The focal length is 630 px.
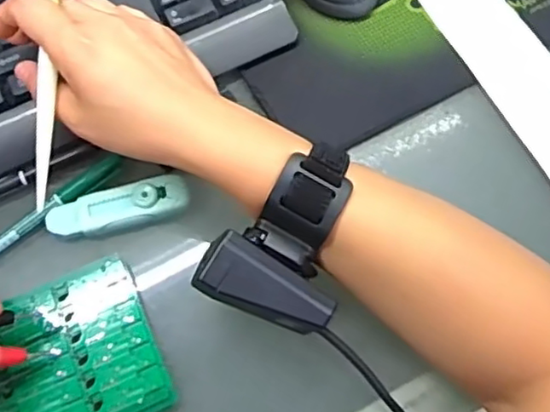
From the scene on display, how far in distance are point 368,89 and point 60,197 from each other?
0.218m

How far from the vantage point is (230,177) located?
1.050 ft

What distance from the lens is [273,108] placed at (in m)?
0.428

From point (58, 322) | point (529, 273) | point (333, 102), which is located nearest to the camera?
point (529, 273)

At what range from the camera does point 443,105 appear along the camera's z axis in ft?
1.405

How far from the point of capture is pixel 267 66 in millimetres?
433

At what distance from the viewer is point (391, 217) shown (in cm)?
32.2

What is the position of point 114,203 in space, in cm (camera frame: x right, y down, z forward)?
(-10.0, -0.3, 39.1)

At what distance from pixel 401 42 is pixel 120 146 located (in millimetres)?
223

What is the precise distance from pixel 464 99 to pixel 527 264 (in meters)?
0.152

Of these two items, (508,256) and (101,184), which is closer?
(508,256)

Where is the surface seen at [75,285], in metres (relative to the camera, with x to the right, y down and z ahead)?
(-0.121, 0.047, 0.384)

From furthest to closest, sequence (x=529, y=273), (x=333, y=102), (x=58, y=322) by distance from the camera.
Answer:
(x=333, y=102) → (x=58, y=322) → (x=529, y=273)

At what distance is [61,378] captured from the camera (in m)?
0.361

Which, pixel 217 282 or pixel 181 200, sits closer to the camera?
pixel 217 282

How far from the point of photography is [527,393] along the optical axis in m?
0.311

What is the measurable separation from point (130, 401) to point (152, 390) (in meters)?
0.013

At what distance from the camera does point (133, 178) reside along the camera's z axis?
0.403 m

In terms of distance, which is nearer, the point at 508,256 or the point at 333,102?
the point at 508,256

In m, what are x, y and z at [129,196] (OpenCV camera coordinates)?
(-0.091, -0.007, 0.390)

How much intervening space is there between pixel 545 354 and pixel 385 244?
0.086 m

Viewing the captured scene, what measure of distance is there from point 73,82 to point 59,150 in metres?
0.094

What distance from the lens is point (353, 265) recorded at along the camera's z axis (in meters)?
0.327
